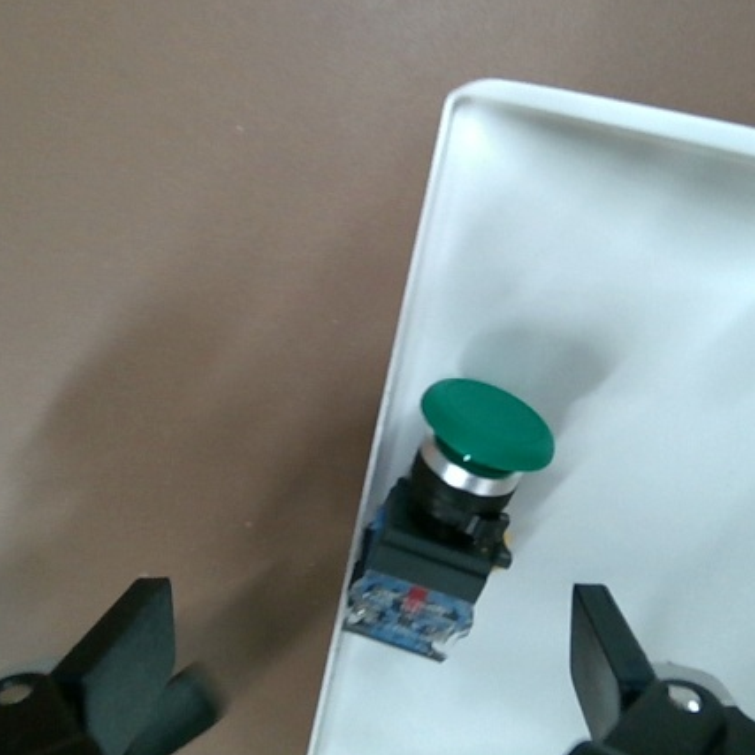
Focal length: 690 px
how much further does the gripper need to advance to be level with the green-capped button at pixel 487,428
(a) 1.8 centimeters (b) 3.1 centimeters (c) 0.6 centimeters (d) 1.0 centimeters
b

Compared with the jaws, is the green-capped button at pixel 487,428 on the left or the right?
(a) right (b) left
a

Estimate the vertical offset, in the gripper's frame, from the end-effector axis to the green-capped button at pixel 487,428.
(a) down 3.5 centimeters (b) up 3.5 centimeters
b

